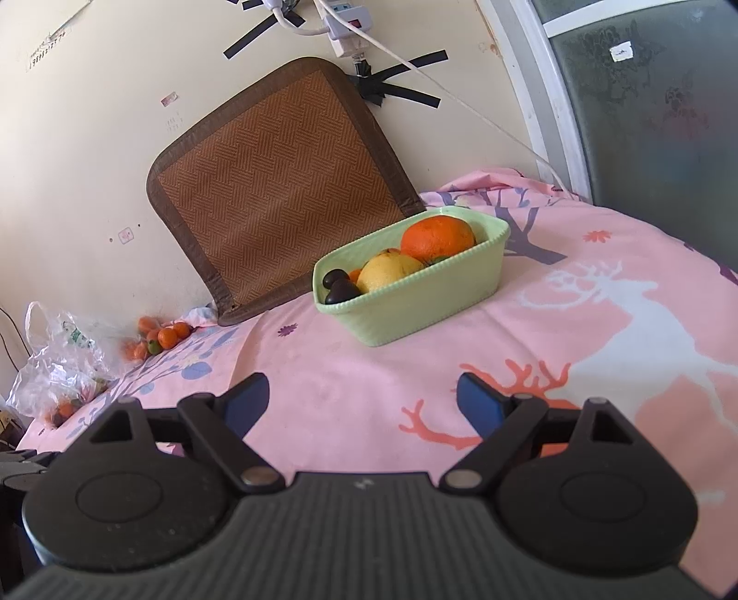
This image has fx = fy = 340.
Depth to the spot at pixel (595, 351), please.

17.4 centimetres

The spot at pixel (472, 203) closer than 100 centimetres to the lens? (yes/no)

yes

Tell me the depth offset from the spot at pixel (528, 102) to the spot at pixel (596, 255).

-21.2 centimetres

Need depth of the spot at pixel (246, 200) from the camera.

51.9 centimetres

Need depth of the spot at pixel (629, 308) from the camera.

18.6 centimetres

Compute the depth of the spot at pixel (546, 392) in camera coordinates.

16.9 centimetres

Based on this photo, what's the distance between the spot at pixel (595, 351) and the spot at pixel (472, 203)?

36.6 centimetres

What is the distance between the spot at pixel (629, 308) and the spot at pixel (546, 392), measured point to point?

9.6 centimetres

